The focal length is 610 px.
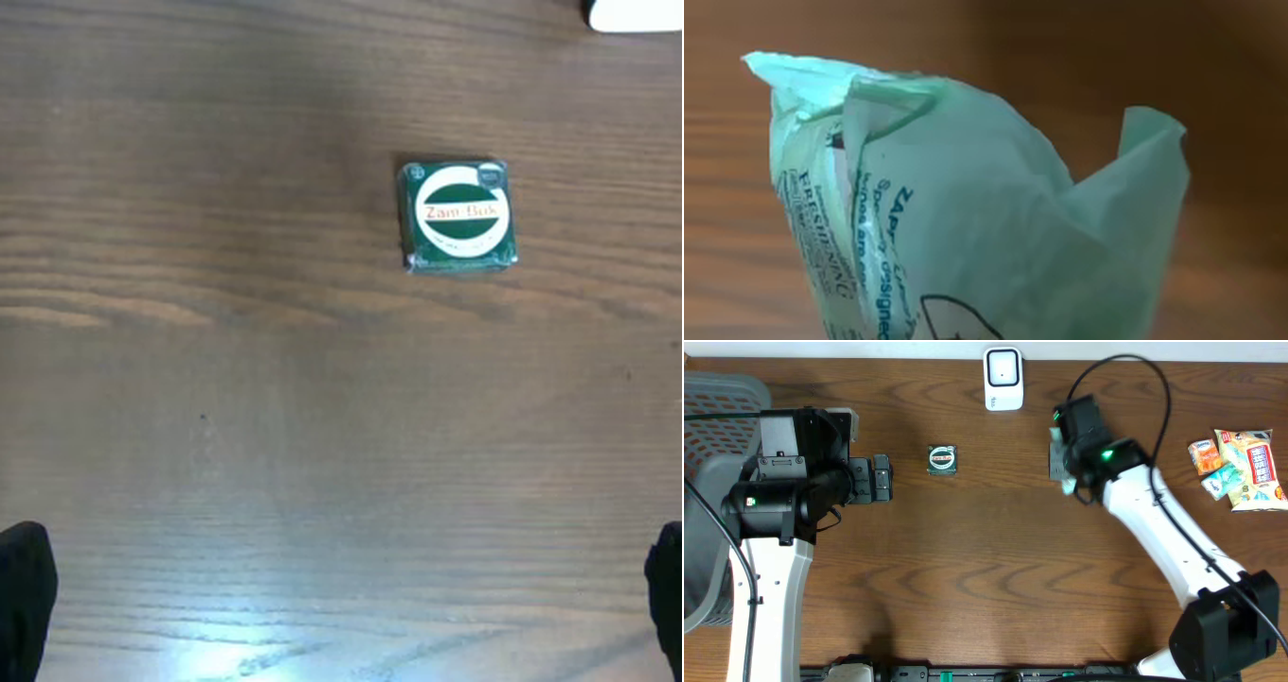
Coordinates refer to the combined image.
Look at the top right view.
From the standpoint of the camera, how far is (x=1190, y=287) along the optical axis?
0.261m

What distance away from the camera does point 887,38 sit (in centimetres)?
26.4

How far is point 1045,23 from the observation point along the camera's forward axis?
274 millimetres

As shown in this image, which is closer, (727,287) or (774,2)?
(727,287)

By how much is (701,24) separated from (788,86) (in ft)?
0.614

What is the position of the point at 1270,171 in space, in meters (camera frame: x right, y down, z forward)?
(0.125, 0.001, 0.275)

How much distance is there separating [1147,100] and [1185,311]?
0.092m

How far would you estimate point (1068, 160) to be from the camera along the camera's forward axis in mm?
264

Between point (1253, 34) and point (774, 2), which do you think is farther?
point (1253, 34)

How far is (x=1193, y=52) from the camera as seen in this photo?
28.0 cm

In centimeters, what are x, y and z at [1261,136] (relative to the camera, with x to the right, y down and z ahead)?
(12.1, -1.4, 27.7)

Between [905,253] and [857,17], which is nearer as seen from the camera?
[905,253]

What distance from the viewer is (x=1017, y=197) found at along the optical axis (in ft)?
0.232

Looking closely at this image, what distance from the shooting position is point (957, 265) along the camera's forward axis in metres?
0.067

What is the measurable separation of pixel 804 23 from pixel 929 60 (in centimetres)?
5.7

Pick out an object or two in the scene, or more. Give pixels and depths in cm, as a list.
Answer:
- pale green wipes packet [967, 257]: 6.7 cm

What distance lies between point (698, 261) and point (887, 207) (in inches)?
7.90

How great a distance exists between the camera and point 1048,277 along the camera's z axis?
0.070 m
